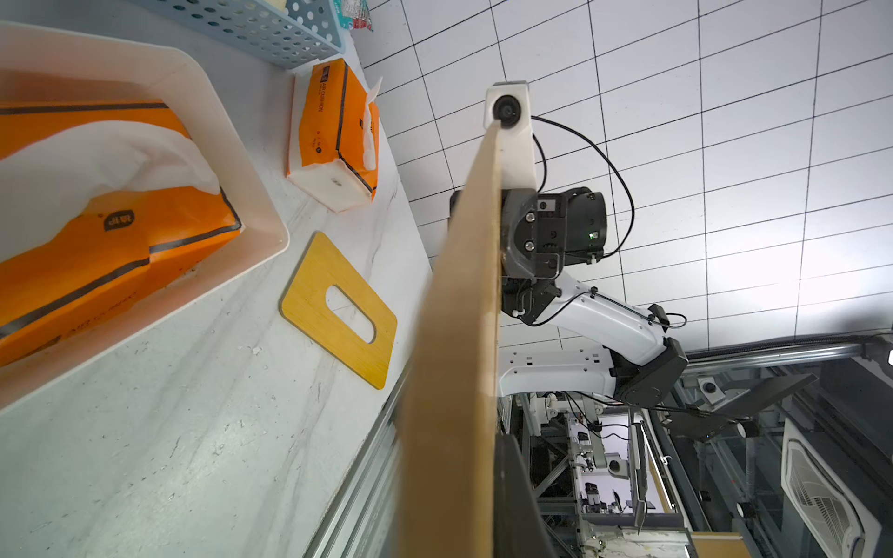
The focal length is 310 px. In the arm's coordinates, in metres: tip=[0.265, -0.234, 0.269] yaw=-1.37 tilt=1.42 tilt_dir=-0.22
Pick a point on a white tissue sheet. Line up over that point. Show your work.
White tissue sheet: pixel (100, 157)
Going straight down, the gripper lands at: (15, 498)
Offset right in the picture: about -0.082 m, ignoring height (the point only appears right of the landing spot because of the viewpoint)
Offset up in the picture: about 0.118 m
Picture right, in the arm's axes = (cos(yaw), sin(yaw)) = (cos(-1.37), sin(-1.37)) = (0.199, -0.980)
Picture up, in the arm's axes = (-sin(yaw), cos(yaw)) = (0.980, 0.199)
Move = offset right * picture right + offset up * picture up = -0.082 * (0.199, -0.980) + 0.118 * (0.980, 0.199) = (0.099, 0.104) m
Target = tip + move = (0.265, -0.234) + (0.099, 0.104) = (0.364, -0.130) m
Length of the move = sqrt(0.099^2 + 0.104^2) = 0.144 m
Lined up to begin with (within 0.02 m)? 0.144 >= 0.02, so no
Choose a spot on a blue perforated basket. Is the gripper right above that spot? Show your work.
Blue perforated basket: pixel (286, 39)
Going straight down, the gripper lands at: (15, 498)
Offset right in the picture: about -0.057 m, ignoring height (the point only appears right of the landing spot because of the viewpoint)
Offset up in the picture: about 0.388 m
Picture right, in the arm's axes = (cos(yaw), sin(yaw)) = (cos(-1.37), sin(-1.37)) = (0.199, -0.980)
Picture up, in the arm's axes = (-sin(yaw), cos(yaw)) = (0.980, 0.199)
Move = offset right * picture right + offset up * picture up = -0.057 * (0.199, -0.980) + 0.388 * (0.980, 0.199) = (0.369, 0.133) m
Target = tip + move = (0.265, -0.234) + (0.369, 0.133) = (0.634, -0.101) m
Length of the move = sqrt(0.369^2 + 0.133^2) = 0.392 m
Lined up (within 0.02 m)? 0.392 >= 0.02, so no
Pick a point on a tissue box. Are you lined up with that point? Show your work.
Tissue box: pixel (333, 122)
Going straight down, the gripper lands at: (15, 498)
Offset right in the picture: about 0.023 m
Offset up in the picture: about 0.359 m
Picture right, in the arm's axes = (cos(yaw), sin(yaw)) = (cos(-1.37), sin(-1.37)) = (0.199, -0.980)
Picture up, in the arm's axes = (-sin(yaw), cos(yaw)) = (0.980, 0.199)
Move = offset right * picture right + offset up * picture up = 0.023 * (0.199, -0.980) + 0.359 * (0.980, 0.199) = (0.356, 0.049) m
Target = tip + move = (0.265, -0.234) + (0.356, 0.049) = (0.621, -0.185) m
Length of the move = sqrt(0.356^2 + 0.049^2) = 0.359 m
Lined up (within 0.02 m)? 0.359 >= 0.02, so no
